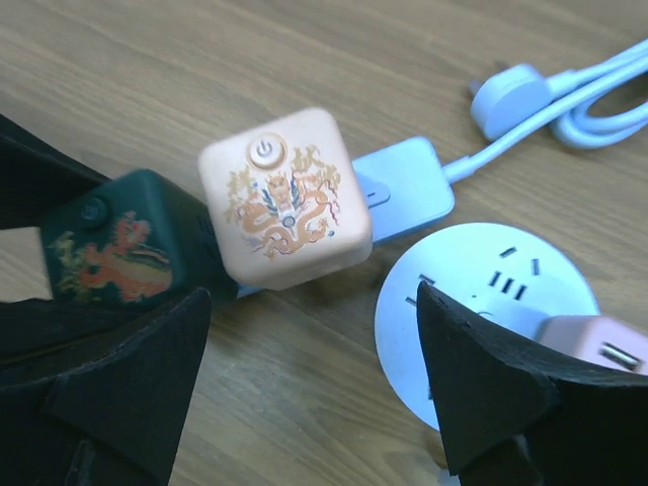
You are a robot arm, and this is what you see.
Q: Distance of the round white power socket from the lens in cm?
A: Around 18.4 cm.
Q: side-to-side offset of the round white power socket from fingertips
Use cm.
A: Right by 8.4 cm.
